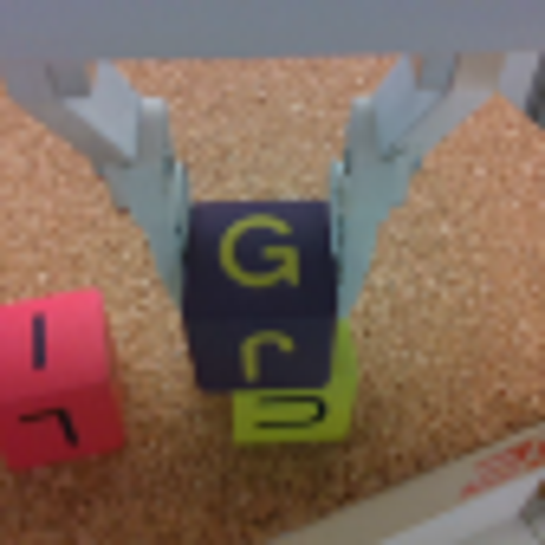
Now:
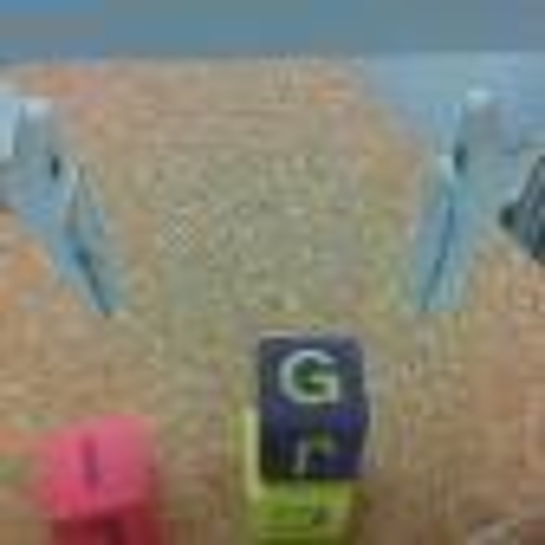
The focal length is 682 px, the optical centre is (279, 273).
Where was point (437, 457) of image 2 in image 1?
[459, 352]
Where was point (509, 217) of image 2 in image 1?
hidden
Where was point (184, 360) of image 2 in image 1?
hidden
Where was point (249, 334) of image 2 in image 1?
hidden
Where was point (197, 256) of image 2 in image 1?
[179, 149]
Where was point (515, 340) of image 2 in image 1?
out of view
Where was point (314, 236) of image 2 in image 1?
[313, 129]
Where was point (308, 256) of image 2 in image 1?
[306, 148]
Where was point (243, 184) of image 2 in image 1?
[232, 79]
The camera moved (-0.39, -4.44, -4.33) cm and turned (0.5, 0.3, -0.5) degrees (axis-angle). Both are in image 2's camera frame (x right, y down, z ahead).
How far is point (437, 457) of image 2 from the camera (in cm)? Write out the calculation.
In image 1: (459, 352)
Lens distortion: small
Corrected for the turn = (459, 352) rotated by (-0.5, -0.3, 0.5) degrees = (455, 359)
Parallax in y = 359 - 457 = -98 px
Pixels from centre = 359 - 273 = 86 px
Depth = (focal length * move down - pixels from centre * move ahead) / parallax = (682 * (-4.44) - 86 * (-4.33)) / (-98) = (-3028.08 - (-372.38)) / (-98) = -2655.7 / (-98) = 27.1 cm
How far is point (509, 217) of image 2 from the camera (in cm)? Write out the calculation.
In image 1: hidden, so can't triangulate
Depth by eye: about 69.7 cm
